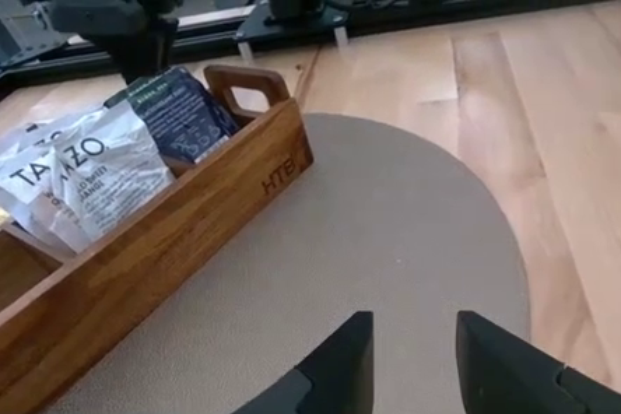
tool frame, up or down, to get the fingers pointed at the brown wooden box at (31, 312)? Down
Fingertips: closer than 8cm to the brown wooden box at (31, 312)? No
